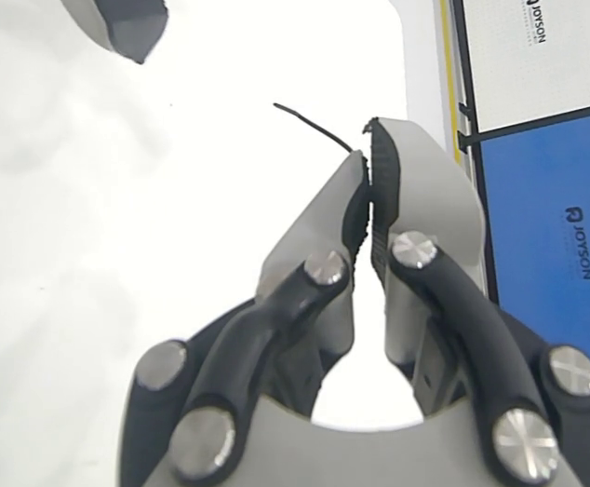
Relative to the camera, the surface at (541,87) sits at a depth of 2.07 m.
Ranking the surface at (496,31) and the surface at (52,49) by depth, the farther comes out as the surface at (496,31).
In camera coordinates, the surface at (123,174) has a depth of 0.29 m.
The surface at (473,117) is at a depth of 2.36 m.
distance from the surface at (473,117) to the surface at (536,30) is roughly 0.64 m
The distance from the camera to the surface at (536,30) exceeds that to the surface at (135,304) by 1.77 m.
The segment joining the surface at (135,304) and the surface at (52,49) has a length of 0.16 m.
